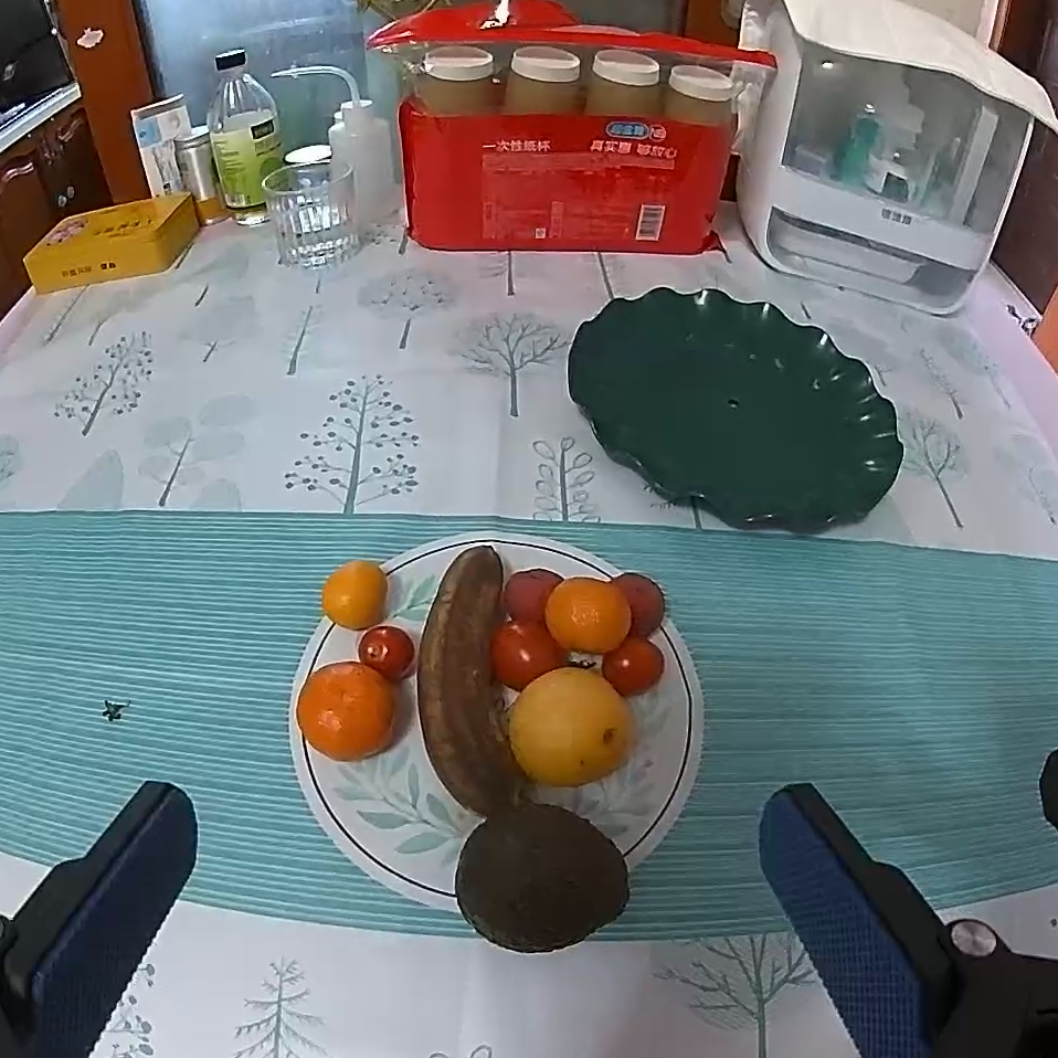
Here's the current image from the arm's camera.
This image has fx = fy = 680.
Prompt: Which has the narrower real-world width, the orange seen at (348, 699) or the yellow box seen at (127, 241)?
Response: the orange

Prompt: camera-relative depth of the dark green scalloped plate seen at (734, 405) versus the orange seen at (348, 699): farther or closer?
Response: farther

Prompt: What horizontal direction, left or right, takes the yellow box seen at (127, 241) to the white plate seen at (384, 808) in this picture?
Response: right

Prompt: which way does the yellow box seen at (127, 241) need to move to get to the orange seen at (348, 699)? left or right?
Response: right

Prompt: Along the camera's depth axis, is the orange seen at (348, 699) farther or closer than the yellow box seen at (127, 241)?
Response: closer

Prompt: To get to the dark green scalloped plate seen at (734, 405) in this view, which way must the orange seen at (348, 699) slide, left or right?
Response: right

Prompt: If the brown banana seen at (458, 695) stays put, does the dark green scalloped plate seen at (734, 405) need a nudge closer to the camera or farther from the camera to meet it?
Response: closer

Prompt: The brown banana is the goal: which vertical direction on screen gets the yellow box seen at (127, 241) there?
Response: down

